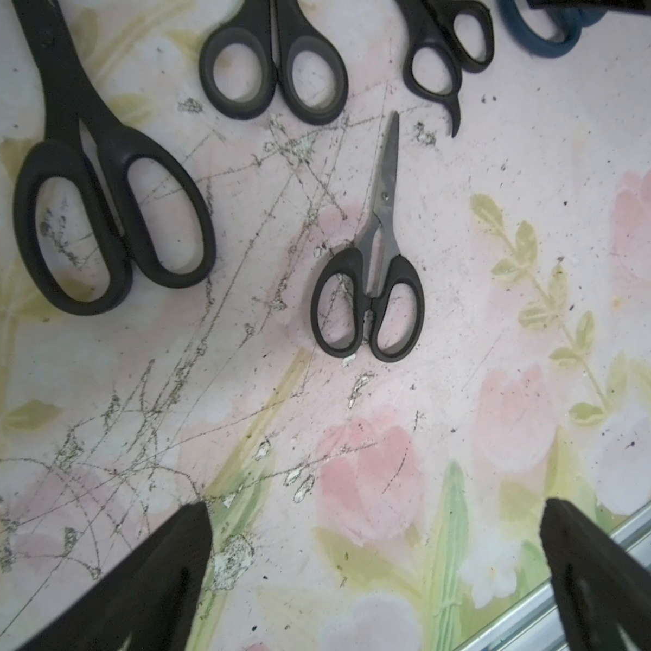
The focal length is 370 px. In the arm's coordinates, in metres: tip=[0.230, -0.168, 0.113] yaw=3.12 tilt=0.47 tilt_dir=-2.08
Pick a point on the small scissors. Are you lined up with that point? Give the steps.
Small scissors: at (351, 263)
Spot straight below the gripper: (332, 408)
Gap right in the picture ≈ 0.010 m
Gap up in the picture ≈ 0.069 m
Picture right, in the arm's axes = (cos(yaw), sin(yaw)) = (cos(3.12), sin(3.12)) = (-1.000, 0.022)
Picture up, in the arm's axes = (-sin(yaw), cos(yaw)) = (-0.022, -1.000)
Move = gap right × picture right + gap up × picture up = 0.010 × (-1.000, 0.022) + 0.069 × (-0.022, -1.000) = (-0.012, -0.069) m
Goal = tip + move = (0.230, -0.168) + (-0.012, -0.069) = (0.218, -0.237) m
Distance to move = √((-0.012)² + (-0.069)²) = 0.070 m
Lined up (within 0.02 m)? 0.070 ≥ 0.02, so no
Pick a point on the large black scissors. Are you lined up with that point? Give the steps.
Large black scissors: at (423, 37)
Spot straight below the gripper: (332, 408)
Gap right in the picture ≈ 0.045 m
Gap up in the picture ≈ 0.173 m
Picture right, in the arm's axes = (cos(yaw), sin(yaw)) = (cos(3.12), sin(3.12)) = (-1.000, 0.022)
Picture up, in the arm's axes = (-sin(yaw), cos(yaw)) = (-0.022, -1.000)
Move = gap right × picture right + gap up × picture up = 0.045 × (-1.000, 0.022) + 0.173 × (-0.022, -1.000) = (-0.049, -0.172) m
Goal = tip + move = (0.230, -0.168) + (-0.049, -0.172) = (0.181, -0.340) m
Distance to move = √((-0.049)² + (-0.172)²) = 0.179 m
Lined up (within 0.02 m)? 0.179 ≥ 0.02, so no
